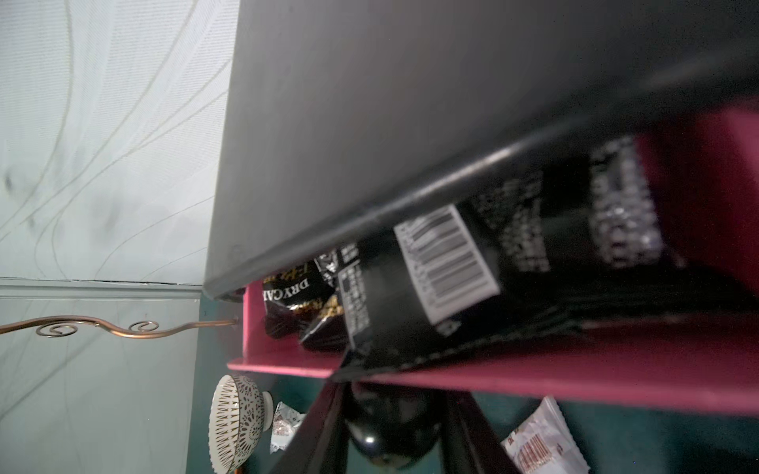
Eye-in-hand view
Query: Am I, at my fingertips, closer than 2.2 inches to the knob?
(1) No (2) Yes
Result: 2
